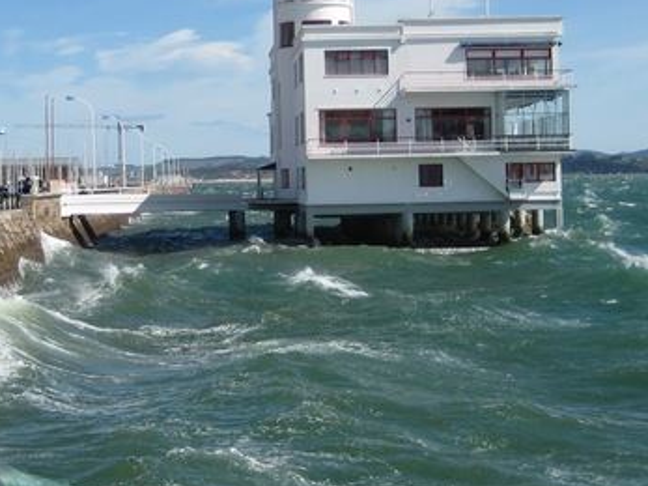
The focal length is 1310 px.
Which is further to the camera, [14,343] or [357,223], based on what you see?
[357,223]

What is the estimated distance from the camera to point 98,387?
19.2m

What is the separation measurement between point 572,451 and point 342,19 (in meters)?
43.2

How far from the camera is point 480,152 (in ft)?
166

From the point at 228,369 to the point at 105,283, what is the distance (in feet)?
57.2

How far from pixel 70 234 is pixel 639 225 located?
36.3 meters

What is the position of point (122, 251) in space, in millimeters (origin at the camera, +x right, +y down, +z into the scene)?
(-8582, 354, 55412)

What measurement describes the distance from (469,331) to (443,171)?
24.9 metres

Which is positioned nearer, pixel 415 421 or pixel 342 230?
pixel 415 421

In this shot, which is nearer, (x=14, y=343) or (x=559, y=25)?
(x=14, y=343)

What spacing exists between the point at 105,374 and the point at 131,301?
39.6 ft

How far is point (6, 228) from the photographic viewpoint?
45.1 meters

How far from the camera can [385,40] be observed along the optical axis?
51.2 metres

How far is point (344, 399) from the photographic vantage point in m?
18.1

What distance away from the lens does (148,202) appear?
5640cm

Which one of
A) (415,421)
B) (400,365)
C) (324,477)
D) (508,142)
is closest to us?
(324,477)

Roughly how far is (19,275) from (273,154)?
23271 mm

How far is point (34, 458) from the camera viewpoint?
13.7 m

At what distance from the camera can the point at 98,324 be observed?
28037mm

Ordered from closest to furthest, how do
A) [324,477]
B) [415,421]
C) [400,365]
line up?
1. [324,477]
2. [415,421]
3. [400,365]

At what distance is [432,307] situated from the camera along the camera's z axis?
31663mm

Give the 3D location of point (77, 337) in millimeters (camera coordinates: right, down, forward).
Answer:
(-4725, 1807, 24881)

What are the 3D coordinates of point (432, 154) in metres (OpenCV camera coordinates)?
(4.12, -3.38, 50.53)
